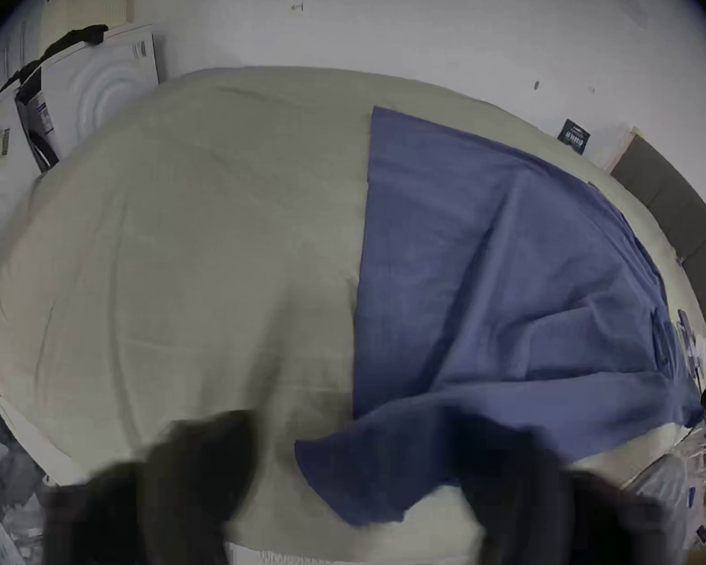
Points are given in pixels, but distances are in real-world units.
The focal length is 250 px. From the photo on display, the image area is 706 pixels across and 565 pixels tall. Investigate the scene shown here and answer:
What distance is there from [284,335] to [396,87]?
0.730 m

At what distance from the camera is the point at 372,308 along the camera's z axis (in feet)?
0.540

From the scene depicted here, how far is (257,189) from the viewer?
208 millimetres

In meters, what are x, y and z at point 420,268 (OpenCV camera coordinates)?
(0.051, -0.011, 0.187)

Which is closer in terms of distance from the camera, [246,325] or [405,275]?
[246,325]

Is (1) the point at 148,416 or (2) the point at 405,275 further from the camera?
(2) the point at 405,275

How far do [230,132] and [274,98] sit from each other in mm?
170

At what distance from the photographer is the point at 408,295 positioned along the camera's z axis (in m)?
0.175

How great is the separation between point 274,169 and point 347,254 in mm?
128

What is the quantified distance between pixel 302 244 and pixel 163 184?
0.602 feet

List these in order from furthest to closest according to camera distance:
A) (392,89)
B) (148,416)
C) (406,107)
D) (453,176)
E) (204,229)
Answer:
(392,89) → (406,107) → (453,176) → (204,229) → (148,416)

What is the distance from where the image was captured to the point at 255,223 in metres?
0.183

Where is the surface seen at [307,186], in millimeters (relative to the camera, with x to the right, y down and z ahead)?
(-40, -86, 216)

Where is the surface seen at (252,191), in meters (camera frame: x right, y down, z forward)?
(-0.088, -0.081, 0.205)

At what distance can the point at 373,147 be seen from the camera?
27.5 cm

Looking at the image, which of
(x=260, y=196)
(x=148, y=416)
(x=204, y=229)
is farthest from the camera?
(x=260, y=196)

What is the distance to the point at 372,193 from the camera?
22.2cm

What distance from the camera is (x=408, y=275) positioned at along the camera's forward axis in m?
0.183

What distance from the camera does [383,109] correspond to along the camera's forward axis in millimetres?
359

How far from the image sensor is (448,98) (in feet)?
1.976

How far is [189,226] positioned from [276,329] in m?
0.120

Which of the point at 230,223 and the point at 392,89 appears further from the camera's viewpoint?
the point at 392,89

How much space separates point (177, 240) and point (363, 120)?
30.6 centimetres
